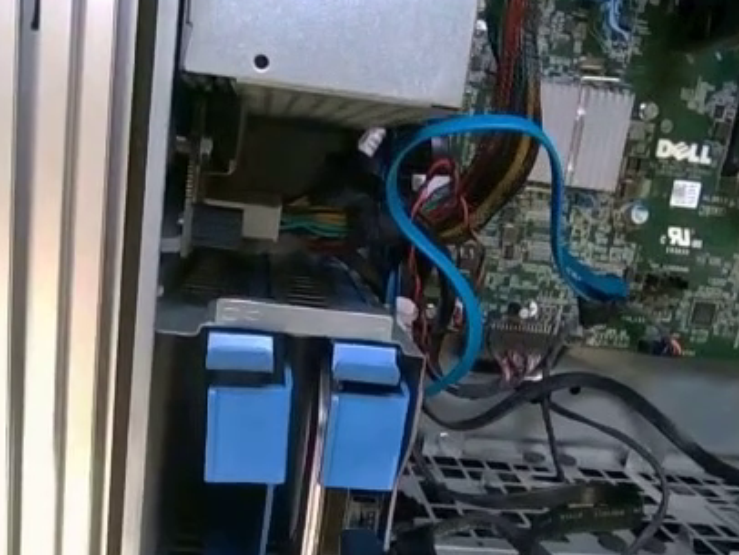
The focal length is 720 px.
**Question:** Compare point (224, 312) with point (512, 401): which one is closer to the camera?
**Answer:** point (224, 312)

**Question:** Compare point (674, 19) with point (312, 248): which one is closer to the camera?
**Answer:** point (312, 248)

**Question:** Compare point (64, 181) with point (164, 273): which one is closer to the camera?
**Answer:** point (164, 273)

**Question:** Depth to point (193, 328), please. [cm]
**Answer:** 17.7

